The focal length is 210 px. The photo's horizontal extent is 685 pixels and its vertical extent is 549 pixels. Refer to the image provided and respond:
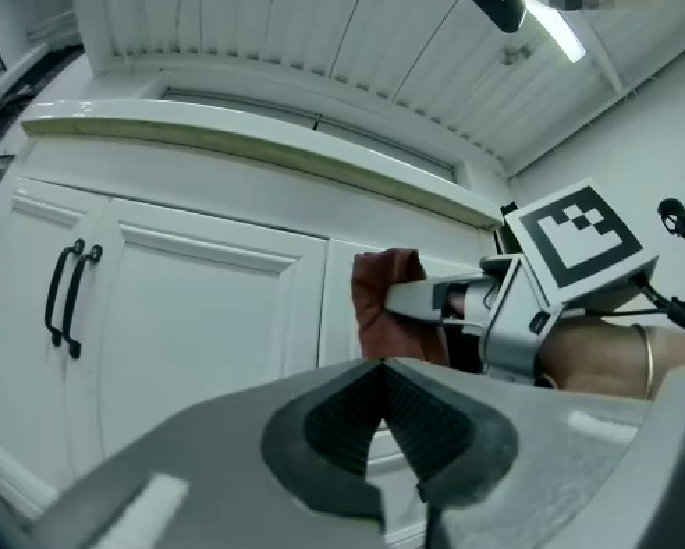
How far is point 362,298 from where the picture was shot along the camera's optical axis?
198mm

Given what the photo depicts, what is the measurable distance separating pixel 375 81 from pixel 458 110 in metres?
0.972

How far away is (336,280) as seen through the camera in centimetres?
24.8

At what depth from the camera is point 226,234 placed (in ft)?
0.750

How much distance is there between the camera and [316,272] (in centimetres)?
24.7

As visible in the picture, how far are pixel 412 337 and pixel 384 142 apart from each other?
2406mm

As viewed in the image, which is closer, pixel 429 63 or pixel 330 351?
pixel 330 351

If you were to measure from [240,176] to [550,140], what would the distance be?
3184 millimetres

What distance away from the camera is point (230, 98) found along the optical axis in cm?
164.7

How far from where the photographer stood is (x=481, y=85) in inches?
51.30

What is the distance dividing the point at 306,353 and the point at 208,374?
4.12 inches

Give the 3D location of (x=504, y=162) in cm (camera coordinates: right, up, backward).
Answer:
(221.6, 154.6, -212.8)

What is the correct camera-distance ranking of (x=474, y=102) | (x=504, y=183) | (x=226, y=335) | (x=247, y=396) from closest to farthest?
(x=247, y=396) < (x=226, y=335) < (x=474, y=102) < (x=504, y=183)

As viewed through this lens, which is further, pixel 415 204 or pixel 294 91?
pixel 294 91

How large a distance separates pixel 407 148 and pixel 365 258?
2449 mm

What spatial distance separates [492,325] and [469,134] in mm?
2880

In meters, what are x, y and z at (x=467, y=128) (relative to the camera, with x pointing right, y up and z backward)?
(1.426, 1.719, -1.849)

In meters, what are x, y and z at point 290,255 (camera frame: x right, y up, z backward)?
(-0.061, 0.021, -0.244)

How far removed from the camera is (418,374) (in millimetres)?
88

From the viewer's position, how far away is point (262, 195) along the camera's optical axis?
253 mm

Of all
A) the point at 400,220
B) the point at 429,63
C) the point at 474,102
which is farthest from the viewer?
the point at 474,102

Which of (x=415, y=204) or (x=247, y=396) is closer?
(x=247, y=396)

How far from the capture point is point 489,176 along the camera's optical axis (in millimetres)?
2073
